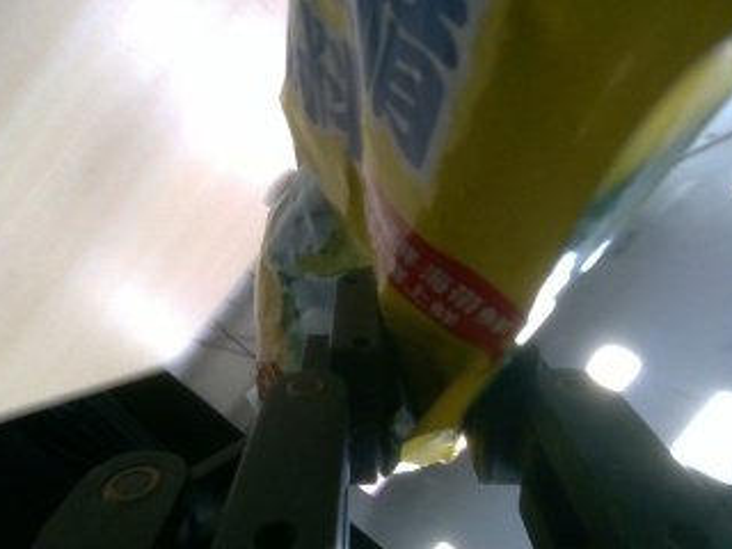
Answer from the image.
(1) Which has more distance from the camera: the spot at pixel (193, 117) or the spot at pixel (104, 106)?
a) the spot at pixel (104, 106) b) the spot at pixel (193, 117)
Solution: b) the spot at pixel (193, 117)
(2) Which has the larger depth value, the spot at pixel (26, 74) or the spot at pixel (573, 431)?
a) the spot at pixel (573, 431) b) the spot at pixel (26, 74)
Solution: b) the spot at pixel (26, 74)
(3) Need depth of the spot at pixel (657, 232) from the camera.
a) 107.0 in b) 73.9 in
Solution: a) 107.0 in
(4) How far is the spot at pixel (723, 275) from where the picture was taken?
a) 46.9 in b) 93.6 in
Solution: b) 93.6 in
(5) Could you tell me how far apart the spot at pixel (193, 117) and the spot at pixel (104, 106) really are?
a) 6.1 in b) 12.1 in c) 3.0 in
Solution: c) 3.0 in
